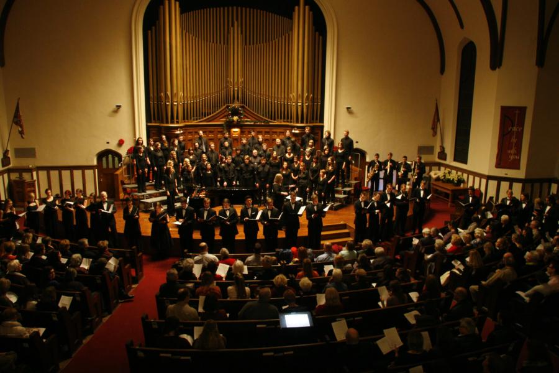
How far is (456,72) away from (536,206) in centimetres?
631

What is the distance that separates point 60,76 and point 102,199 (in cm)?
659

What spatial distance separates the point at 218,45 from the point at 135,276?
9.17 m

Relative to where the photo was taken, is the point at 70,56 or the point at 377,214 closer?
the point at 377,214

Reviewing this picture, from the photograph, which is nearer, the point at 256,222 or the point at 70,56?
the point at 256,222

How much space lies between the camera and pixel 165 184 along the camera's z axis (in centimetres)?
1225

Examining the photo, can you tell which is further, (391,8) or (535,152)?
(391,8)

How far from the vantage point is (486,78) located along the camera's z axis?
14.1 m

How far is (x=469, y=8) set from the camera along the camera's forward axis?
14.0 m

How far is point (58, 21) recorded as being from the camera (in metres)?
14.8

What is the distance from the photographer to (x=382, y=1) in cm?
1602

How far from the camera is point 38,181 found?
605 inches

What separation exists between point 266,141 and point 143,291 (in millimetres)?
8327

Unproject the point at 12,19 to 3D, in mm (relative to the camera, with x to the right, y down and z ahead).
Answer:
(-8114, -5073, 14609)

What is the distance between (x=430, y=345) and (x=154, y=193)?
33.0 ft

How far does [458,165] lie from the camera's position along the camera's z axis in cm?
1585

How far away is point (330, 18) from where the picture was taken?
15906mm

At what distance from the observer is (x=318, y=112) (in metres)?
16.4

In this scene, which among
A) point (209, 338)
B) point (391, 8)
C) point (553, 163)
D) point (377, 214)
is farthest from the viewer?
point (391, 8)

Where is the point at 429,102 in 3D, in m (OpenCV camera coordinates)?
(5.28, -2.96, 16.91)

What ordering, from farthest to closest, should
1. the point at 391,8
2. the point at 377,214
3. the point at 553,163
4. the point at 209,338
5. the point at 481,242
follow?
the point at 391,8
the point at 553,163
the point at 377,214
the point at 481,242
the point at 209,338

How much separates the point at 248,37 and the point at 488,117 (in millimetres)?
7988

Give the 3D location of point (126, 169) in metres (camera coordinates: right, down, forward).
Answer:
(-4.88, -0.54, 15.30)
